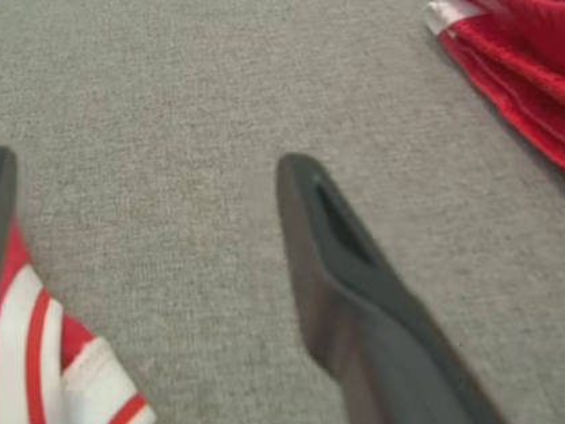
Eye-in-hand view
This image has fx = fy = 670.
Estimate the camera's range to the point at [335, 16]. 28.4 cm.
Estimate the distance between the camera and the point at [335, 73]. 25.4 cm.
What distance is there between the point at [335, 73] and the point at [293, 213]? 16.5 cm.
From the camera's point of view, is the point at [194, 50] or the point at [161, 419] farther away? The point at [194, 50].
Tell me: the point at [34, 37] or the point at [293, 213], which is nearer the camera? The point at [293, 213].
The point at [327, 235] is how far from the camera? 9.0 cm.
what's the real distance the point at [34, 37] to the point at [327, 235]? 24.4 cm.
